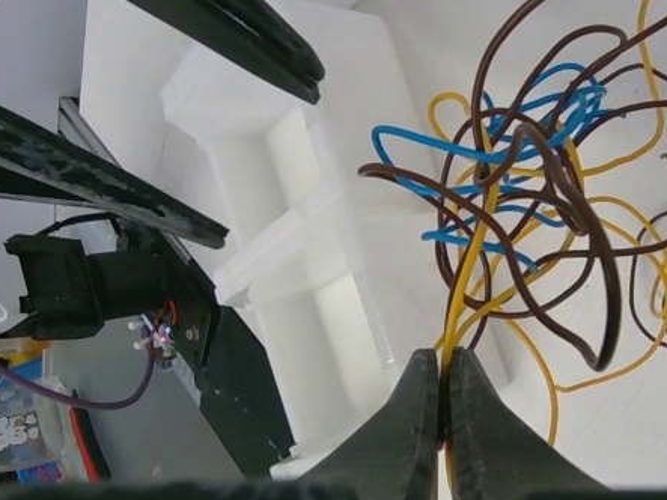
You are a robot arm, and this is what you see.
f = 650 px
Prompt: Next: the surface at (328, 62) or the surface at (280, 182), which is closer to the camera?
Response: surface at (328, 62)

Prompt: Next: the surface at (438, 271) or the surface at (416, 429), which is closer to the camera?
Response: surface at (416, 429)

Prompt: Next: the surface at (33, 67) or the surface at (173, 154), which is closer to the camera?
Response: surface at (173, 154)

